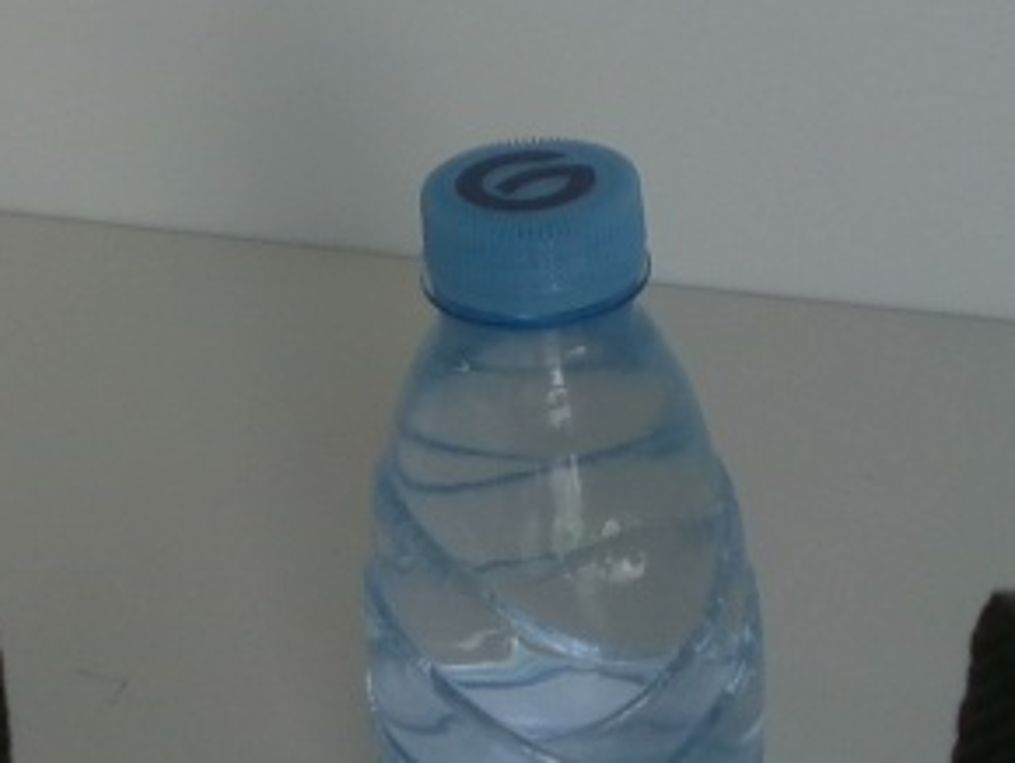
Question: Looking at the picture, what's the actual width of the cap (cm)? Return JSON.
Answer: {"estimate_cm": 3.0}

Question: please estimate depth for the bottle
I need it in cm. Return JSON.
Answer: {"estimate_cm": 23.3}

